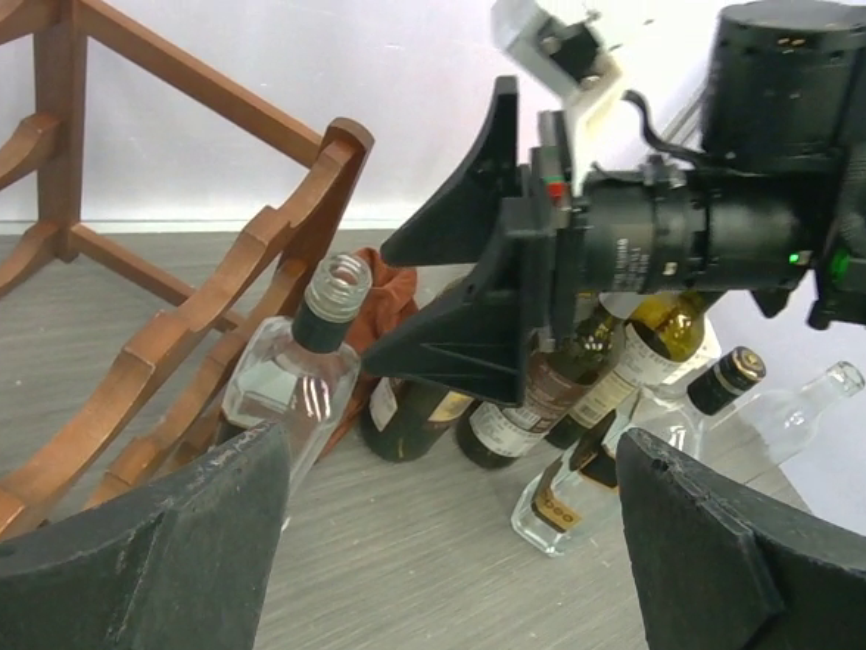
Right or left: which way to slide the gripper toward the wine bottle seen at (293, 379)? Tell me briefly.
Easy: left.
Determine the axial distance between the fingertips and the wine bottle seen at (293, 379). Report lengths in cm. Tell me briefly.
13.7 cm in the pointing direction.
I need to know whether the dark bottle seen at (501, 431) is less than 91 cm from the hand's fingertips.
Yep
